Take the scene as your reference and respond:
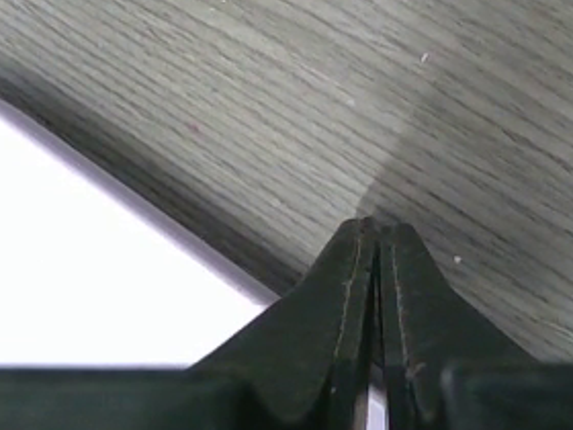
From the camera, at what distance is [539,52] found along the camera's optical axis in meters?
0.134

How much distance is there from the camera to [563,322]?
0.470ft

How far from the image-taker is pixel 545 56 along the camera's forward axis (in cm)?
13.4

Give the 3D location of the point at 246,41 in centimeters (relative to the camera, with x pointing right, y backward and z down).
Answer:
(-0.7, -15.2, -3.3)

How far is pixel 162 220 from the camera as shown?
0.540ft

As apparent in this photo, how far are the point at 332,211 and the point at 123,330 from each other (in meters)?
0.051

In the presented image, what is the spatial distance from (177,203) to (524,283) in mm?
70

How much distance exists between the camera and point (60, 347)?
0.179 meters

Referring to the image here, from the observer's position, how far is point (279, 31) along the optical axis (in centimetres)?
15.0

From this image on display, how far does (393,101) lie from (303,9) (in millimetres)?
24

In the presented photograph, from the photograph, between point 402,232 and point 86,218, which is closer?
point 402,232

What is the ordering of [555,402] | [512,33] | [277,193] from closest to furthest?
[555,402], [512,33], [277,193]

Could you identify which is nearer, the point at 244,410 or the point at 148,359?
the point at 244,410

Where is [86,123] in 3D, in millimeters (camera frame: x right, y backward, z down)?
(-40, -168, -19)

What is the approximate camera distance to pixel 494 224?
0.144 m

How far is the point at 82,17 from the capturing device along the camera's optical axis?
16.3 centimetres

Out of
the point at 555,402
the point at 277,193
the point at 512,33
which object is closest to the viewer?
the point at 555,402

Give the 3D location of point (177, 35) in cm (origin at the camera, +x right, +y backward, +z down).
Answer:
(-2.1, -15.7, -3.5)

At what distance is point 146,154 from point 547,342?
8.6 centimetres

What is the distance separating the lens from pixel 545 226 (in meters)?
0.141

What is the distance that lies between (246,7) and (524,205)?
0.064 metres

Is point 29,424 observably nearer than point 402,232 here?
Yes
